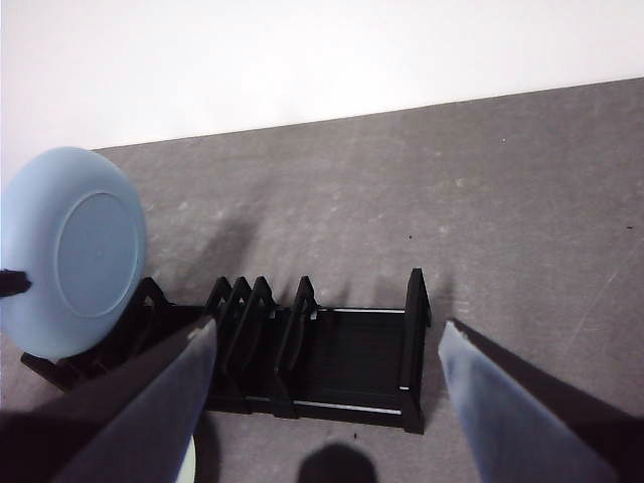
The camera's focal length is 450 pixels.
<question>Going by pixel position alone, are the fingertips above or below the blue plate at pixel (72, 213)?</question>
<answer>Below</answer>
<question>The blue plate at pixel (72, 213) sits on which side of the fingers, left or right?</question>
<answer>Left</answer>
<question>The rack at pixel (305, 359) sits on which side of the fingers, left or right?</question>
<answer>Left</answer>
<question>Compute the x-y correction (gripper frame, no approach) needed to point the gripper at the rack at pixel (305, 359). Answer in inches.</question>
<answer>Left 0.9 in and down 8.1 in</answer>
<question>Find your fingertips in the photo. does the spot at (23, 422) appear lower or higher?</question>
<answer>Lower</answer>
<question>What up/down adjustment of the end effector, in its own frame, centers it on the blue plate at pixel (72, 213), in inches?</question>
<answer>Down 1.8 in</answer>
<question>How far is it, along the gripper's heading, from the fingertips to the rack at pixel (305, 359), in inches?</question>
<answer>About 10.5 in</answer>
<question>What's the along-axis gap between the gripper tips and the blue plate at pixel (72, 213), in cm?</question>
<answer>About 25.1 cm</answer>
